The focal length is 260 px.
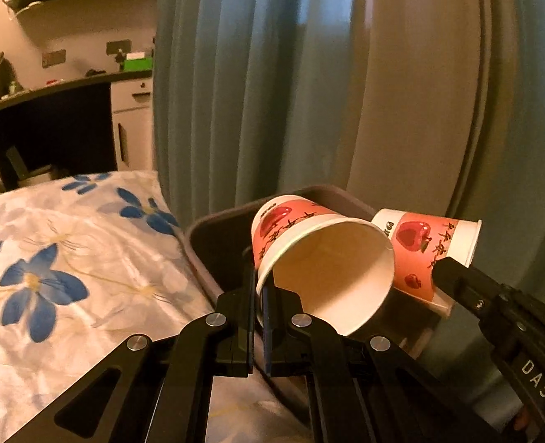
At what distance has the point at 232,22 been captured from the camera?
467 millimetres

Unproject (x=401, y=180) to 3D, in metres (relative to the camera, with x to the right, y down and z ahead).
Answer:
(0.194, -0.060, 0.342)

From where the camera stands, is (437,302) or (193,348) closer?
(193,348)

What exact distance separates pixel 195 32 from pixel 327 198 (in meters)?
0.664

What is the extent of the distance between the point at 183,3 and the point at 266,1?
0.466m

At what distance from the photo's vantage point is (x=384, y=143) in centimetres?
35.0

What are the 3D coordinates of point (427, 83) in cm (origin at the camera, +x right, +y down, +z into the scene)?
(21.3, -18.2, 25.6)

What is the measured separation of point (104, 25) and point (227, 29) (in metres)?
1.303

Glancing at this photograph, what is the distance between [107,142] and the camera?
1.046 meters

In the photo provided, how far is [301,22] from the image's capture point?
427mm

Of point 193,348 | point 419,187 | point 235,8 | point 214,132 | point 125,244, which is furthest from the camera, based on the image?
point 214,132

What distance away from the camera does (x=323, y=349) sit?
0.213 feet

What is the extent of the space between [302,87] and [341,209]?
11.89 inches

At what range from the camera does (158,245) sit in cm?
25.1

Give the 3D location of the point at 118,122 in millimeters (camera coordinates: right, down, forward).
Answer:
(-728, -468, 972)

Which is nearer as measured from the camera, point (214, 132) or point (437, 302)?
point (437, 302)

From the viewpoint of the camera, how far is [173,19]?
68.4cm

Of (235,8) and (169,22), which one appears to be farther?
(169,22)

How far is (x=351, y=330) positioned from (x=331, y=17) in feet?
1.601

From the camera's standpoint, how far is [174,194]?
1047 mm

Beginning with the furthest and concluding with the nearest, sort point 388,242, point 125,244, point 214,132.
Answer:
point 214,132 → point 125,244 → point 388,242

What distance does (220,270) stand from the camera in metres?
0.292

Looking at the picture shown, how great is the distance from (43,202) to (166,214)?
0.182 meters
